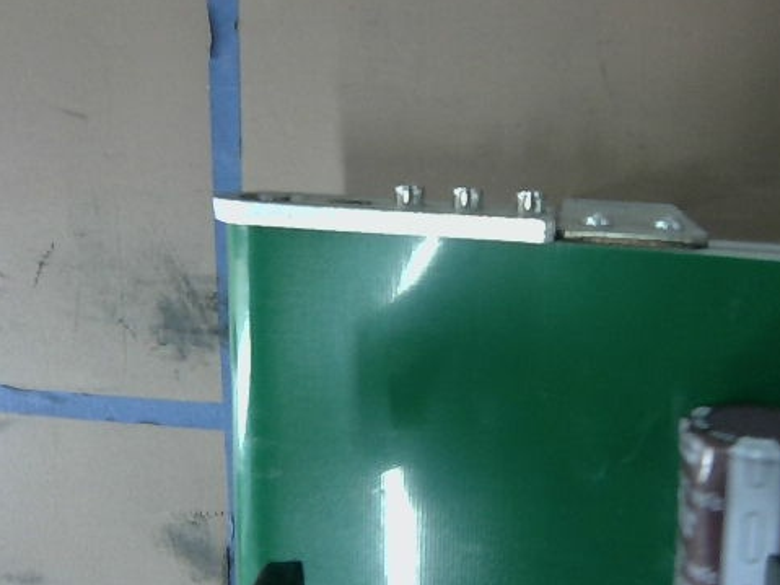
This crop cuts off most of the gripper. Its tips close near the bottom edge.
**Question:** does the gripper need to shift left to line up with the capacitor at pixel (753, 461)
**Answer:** no

